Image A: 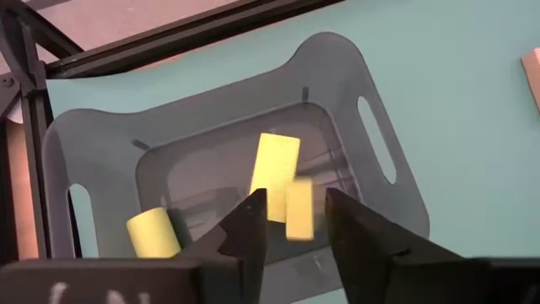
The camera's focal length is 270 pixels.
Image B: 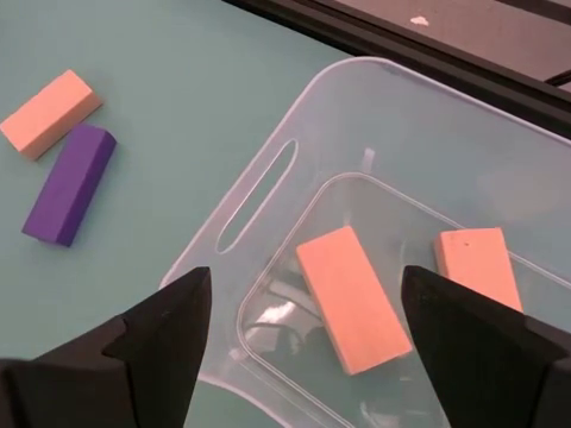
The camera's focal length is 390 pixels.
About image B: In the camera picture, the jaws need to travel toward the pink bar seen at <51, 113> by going up.
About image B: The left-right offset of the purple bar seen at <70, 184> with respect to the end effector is 12.8 cm left.
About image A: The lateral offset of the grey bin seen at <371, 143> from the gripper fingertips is 7.3 cm right.
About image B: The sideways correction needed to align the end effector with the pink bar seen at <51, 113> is 15.1 cm left.
